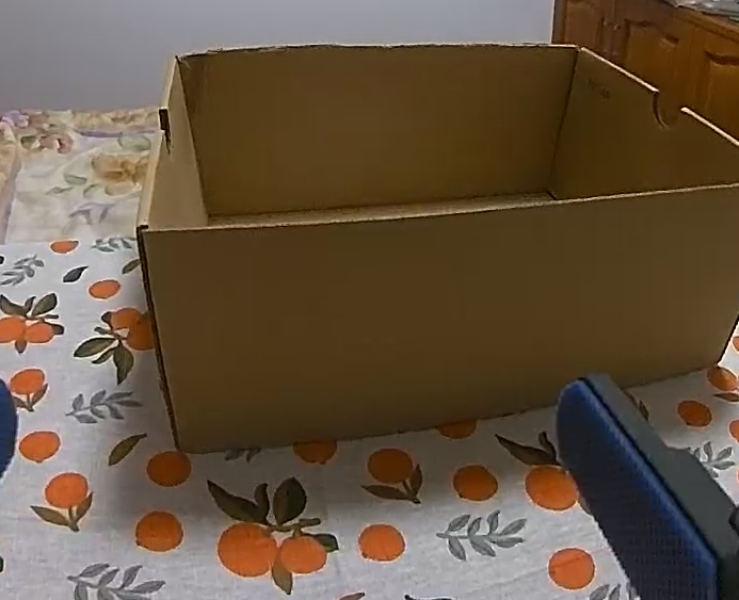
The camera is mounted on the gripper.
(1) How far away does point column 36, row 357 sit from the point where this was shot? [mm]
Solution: 336
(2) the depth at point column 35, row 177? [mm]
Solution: 1059
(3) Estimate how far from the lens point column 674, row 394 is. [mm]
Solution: 337
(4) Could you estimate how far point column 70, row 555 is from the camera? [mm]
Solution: 239
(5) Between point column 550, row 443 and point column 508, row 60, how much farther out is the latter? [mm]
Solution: 142
